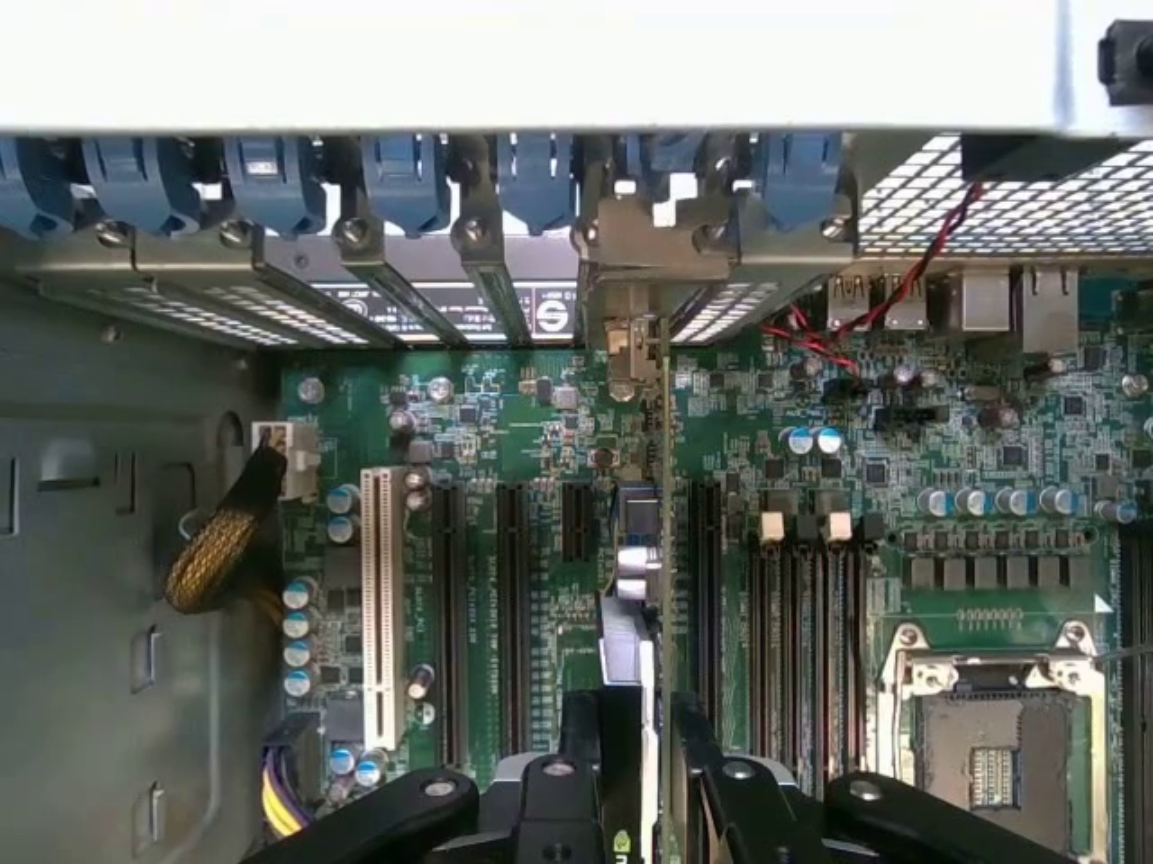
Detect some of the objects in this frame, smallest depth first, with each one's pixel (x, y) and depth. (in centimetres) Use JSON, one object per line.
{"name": "blue plastic clip", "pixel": [145, 184], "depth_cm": 10.5}
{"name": "blue plastic clip", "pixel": [404, 175], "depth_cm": 10.6}
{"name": "blue plastic clip", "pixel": [274, 182], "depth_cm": 10.6}
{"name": "blue plastic clip", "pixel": [795, 173], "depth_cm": 10.6}
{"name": "blue plastic clip", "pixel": [537, 186], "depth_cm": 10.8}
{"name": "white PCI slot", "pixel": [382, 488], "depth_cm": 21.6}
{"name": "cylindrical capacitor", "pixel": [298, 683], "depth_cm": 22.1}
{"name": "cylindrical capacitor", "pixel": [420, 683], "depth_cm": 22.2}
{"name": "cylindrical capacitor", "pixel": [303, 591], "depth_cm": 22.2}
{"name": "cylindrical capacitor", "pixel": [797, 440], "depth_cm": 22.3}
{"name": "cylindrical capacitor", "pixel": [829, 441], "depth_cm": 22.3}
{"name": "cylindrical capacitor", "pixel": [1009, 501], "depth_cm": 22.3}
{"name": "cylindrical capacitor", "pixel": [970, 501], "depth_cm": 22.3}
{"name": "black memory slot", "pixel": [705, 506], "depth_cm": 22.4}
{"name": "cylindrical capacitor", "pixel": [932, 503], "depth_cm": 22.4}
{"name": "cylindrical capacitor", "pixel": [343, 499], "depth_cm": 22.4}
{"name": "cylindrical capacitor", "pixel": [1053, 499], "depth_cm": 22.5}
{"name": "black memory slot", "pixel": [447, 512], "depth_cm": 22.5}
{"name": "black memory slot", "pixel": [514, 567], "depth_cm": 22.7}

